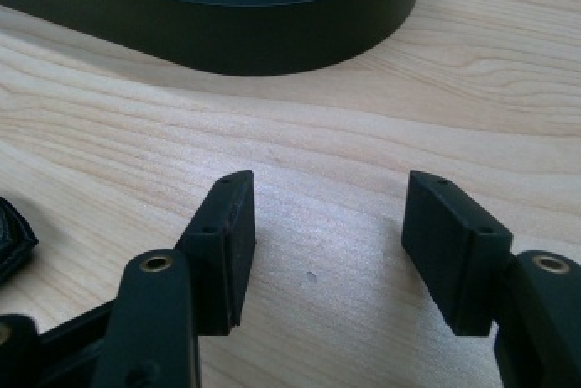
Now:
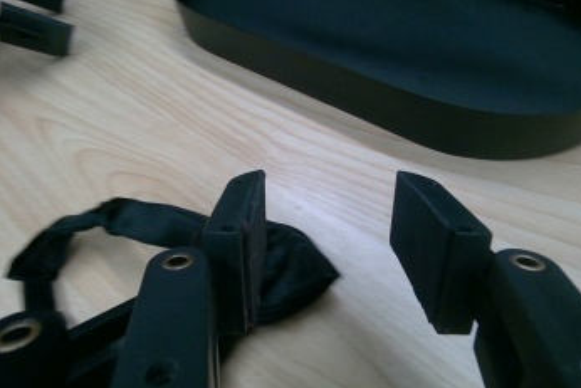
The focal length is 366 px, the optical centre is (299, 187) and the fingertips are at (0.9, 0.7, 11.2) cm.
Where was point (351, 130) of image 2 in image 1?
[104, 58]
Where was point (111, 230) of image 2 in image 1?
out of view
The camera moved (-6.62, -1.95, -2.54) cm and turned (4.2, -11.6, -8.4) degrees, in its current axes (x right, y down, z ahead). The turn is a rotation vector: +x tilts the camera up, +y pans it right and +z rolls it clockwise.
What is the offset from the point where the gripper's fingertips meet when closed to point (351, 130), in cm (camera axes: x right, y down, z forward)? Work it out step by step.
Same point in image 1: (104, 58)
Lens distortion: small
Corrected for the turn = (104, 58) rotated by (-4.2, 11.6, 8.4) degrees = (210, 77)
Disparity in x = 210 − 351 = -141 px
Pixels from centre = 210 − 299 = -89 px
Depth = (focal length × move right − pixels from centre × move ahead) ÷ disparity = (366 × (-6.62) − (-89) × (-2.54)) ÷ (-141) = (-2422.92 − 226.06) ÷ (-141) = -2648.98 ÷ (-141) = 18.8 cm
Right of the camera = (x − centre x) × depth ÷ focal length = (351 − 299) × 18.8 ÷ 366 = 2.7 cm
Down from the camera = (y − centre y) × depth ÷ focal length = (130 − 187) × 18.8 ÷ 366 = -2.9 cm
Offset = (right, down, depth) − fingertips = (2.7, -2.9, 18.8) − (0.9, 0.7, 11.2) = (1.8, -3.6, 7.6) cm
Would closing now pinch that exact spot? no
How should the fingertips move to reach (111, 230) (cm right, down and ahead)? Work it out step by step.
Same point in image 1: out of view, so can't triangulate
Estimated depth ≈ 15.3 cm
Right of the camera = (x − centre x) × depth ÷ focal length = (111 − 299) × 15.3 ÷ 366 = -7.9 cm
Down from the camera = (y − centre y) × depth ÷ focal length = (230 − 187) × 15.3 ÷ 366 = 1.8 cm
Offset = (right, down, depth) − fingertips = (-7.9, 1.8, 15.3) − (0.9, 0.7, 11.2) = (-8.8, 1.1, 4.1) cm
Would closing now pinch that exact spot? no
